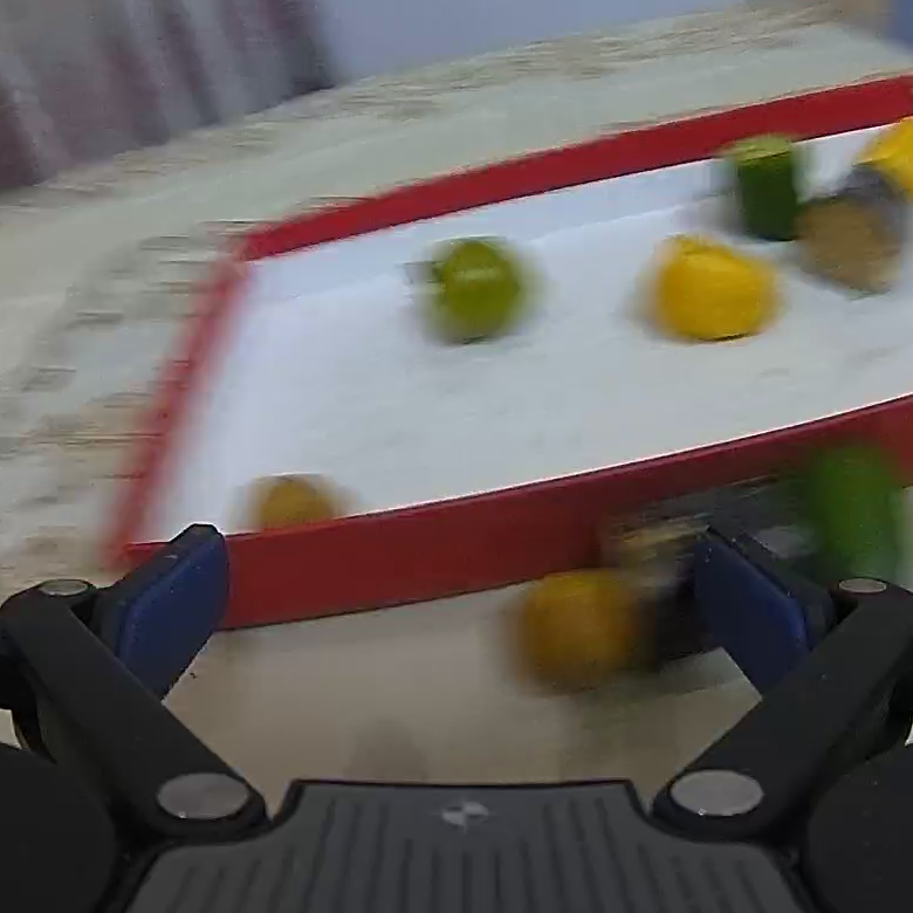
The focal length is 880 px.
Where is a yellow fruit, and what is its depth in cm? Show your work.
Pixel: (713, 292)
Endpoints: (655, 279), (775, 306)
Size in pixels = sqrt((775 - 655)^2 + (306 - 279)^2) = 123 px
True size: about 3.9 cm
Depth = focal length * true size / size in pixels = 880 * 3.9 / 123 = 27.9 cm
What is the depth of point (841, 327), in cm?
25.8
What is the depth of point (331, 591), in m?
0.204
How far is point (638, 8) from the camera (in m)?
1.203
